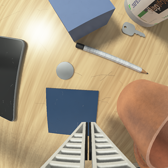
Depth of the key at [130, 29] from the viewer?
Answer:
Maybe 15 cm.
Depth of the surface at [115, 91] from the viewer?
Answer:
Maybe 17 cm.
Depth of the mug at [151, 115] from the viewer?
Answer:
Maybe 8 cm.
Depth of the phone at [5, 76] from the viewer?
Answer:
Maybe 16 cm.
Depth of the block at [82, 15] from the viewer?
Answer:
Maybe 10 cm.
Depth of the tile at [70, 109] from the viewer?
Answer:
Maybe 17 cm.
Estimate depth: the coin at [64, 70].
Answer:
Depth: 16 cm.
